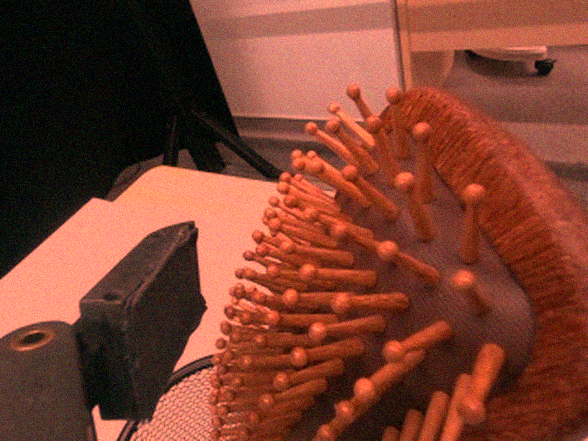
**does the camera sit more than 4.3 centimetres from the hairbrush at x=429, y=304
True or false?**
True

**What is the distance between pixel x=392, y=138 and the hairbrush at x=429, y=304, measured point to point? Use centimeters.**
3.3

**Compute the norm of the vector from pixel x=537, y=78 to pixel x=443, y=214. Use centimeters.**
180.4

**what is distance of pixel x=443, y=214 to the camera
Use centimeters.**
6.5

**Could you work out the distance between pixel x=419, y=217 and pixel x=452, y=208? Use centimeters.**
0.6

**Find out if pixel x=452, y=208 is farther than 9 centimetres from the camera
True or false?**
False

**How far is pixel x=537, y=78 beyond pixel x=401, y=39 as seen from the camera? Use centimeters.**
30.8

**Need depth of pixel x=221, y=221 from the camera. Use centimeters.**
44.0

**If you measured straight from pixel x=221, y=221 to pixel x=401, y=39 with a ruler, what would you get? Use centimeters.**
103.1

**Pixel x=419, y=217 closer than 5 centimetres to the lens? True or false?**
False

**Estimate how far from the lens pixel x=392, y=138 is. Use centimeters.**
7.8

